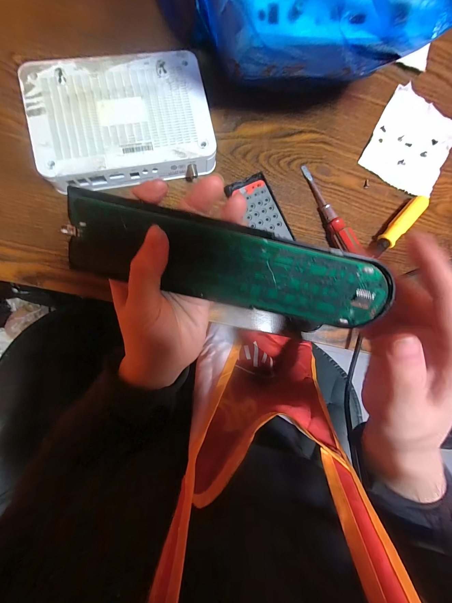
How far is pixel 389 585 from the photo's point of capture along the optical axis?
0.135 metres

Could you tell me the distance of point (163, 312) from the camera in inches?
5.83

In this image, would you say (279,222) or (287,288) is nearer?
(287,288)

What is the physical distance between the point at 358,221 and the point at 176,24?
32.0 cm

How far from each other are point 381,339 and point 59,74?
0.382 meters

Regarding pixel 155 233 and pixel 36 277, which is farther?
pixel 36 277

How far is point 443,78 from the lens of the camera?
1.081 feet

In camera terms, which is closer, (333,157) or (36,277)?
(36,277)

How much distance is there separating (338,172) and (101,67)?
28.7 cm

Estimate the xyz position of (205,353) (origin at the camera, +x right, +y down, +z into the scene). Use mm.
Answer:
(-26, 67, 307)

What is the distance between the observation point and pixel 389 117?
0.315 m

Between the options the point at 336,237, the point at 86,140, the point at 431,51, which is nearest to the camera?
the point at 86,140

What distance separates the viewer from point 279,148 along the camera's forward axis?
0.295m

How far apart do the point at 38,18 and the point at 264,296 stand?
0.404 m

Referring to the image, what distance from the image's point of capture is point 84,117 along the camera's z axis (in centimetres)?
23.7

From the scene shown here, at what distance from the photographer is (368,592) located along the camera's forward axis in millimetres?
134

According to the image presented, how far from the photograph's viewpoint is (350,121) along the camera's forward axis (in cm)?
31.2

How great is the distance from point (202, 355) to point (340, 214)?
25.1 centimetres

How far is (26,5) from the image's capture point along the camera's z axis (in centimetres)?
26.1

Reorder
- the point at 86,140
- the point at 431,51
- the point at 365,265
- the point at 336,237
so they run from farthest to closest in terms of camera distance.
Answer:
the point at 431,51 → the point at 336,237 → the point at 86,140 → the point at 365,265

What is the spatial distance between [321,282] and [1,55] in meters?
0.404

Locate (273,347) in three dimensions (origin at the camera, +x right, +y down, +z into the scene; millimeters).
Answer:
(94, 90, 469)

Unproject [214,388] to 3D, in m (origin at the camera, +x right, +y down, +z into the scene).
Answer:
(-0.011, 0.091, 0.248)
